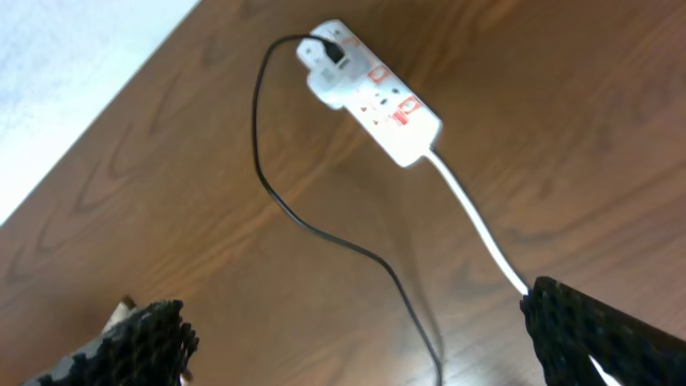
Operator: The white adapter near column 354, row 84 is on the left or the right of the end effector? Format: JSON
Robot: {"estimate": "right"}
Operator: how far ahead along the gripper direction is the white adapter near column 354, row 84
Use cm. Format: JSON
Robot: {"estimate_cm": 32.9}
